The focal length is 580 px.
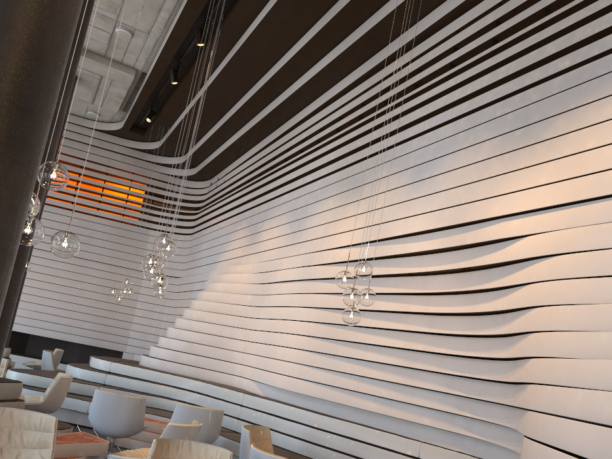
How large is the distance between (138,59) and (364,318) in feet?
22.6

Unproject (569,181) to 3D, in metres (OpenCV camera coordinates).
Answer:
(1.83, -0.33, 4.06)

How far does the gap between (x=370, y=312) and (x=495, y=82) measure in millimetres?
2631

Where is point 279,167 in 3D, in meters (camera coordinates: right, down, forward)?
(-0.43, -1.00, 9.65)

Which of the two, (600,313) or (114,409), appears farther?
(114,409)

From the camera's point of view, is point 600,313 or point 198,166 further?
point 198,166

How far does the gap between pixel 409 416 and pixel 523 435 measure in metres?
1.82

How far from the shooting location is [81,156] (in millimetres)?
14125

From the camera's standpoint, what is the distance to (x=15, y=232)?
188 centimetres

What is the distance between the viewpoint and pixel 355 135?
732 centimetres

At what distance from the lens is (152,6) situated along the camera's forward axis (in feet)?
29.3

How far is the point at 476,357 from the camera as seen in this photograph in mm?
5175

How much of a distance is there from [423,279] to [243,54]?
4.99m

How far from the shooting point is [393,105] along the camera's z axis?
6.76 m

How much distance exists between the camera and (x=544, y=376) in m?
3.68

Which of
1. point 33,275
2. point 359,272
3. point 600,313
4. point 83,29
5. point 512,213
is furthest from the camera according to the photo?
point 33,275

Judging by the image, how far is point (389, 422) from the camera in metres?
6.08

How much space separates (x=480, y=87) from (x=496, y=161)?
2.82 feet

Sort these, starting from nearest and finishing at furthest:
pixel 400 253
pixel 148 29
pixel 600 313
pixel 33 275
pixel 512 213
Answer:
pixel 600 313, pixel 512 213, pixel 400 253, pixel 148 29, pixel 33 275

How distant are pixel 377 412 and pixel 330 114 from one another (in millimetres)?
4444

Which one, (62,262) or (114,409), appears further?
(62,262)

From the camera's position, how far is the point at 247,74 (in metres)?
9.53

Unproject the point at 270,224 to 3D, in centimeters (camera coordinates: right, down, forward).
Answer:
(-56, -7, 917)
